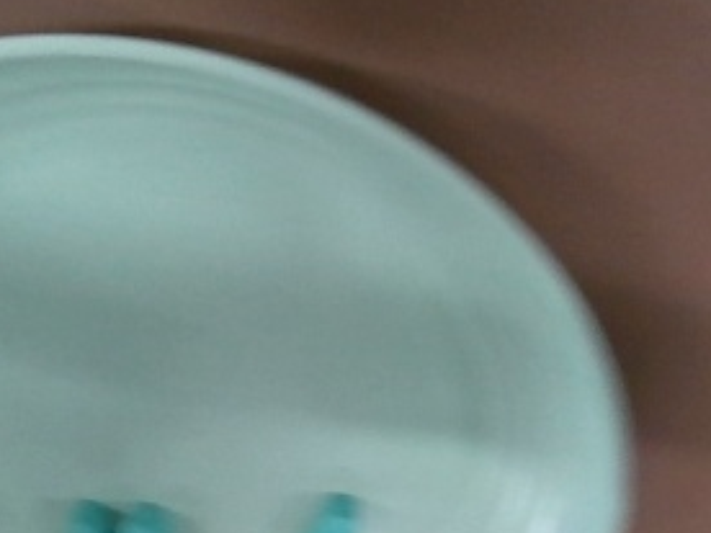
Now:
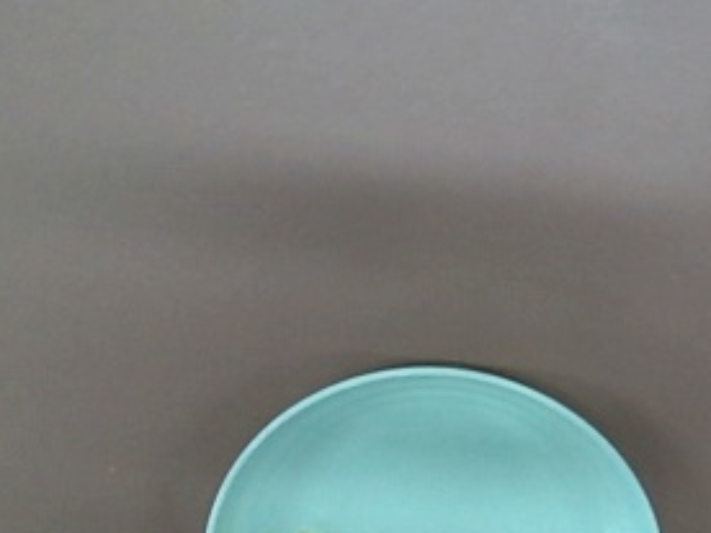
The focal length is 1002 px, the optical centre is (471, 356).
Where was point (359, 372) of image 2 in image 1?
[26, 30]
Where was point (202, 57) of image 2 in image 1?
out of view
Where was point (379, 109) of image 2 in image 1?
out of view
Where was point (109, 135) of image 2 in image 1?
out of view
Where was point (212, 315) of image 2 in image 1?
out of view
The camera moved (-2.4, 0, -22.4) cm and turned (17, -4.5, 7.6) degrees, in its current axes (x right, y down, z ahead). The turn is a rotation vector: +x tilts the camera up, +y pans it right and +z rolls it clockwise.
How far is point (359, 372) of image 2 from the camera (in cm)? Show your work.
Match in image 1: (26, 30)
Lens distortion: small
Corrected for the turn = (26, 30) rotated by (-17, 4.5, -7.6) degrees = (116, 394)
Shift in x = 116 − 359 = -243 px
Pixels from centre = 116 − 471 = -355 px
Depth = (focal length × move right − pixels from centre × move ahead) ÷ shift = (1002 × (-2.4) − (-355) × (-22.4)) ÷ (-243) = (-2404.8 − 7952) ÷ (-243) = -10356.8 ÷ (-243) = 42.6 cm
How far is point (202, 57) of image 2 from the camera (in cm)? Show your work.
Match in image 1: out of view, so can't triangulate
Depth ≈ 38.7 cm
